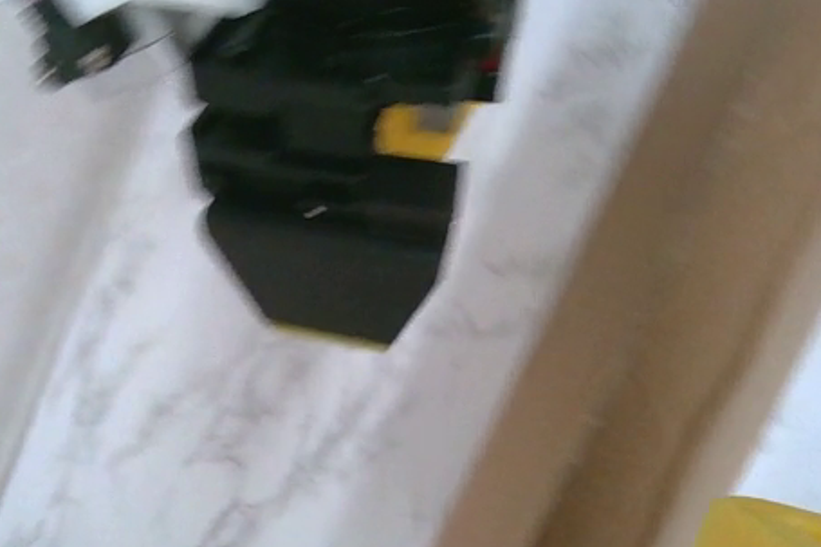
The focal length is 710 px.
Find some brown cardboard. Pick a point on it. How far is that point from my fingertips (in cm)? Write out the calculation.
Where the fingertips would meet: pixel (338, 527), depth ≈ 9.5 cm
Brown cardboard: pixel (664, 345), depth ≈ 18.3 cm
Ahead = object depth − fingertip depth = 18.3 − 9.5 = 8.8 cm
Right of the fingertips ≈ 8.6 cm
Down from the fingertips ≈ -2.0 cm
Straight-line distance = √(ahead² + right² + down²) = √(8.8² + 8.6² + (-2.0)²) = 12.5 cm
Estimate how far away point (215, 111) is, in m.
0.159
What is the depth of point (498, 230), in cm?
39.0
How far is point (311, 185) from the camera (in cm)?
16.2
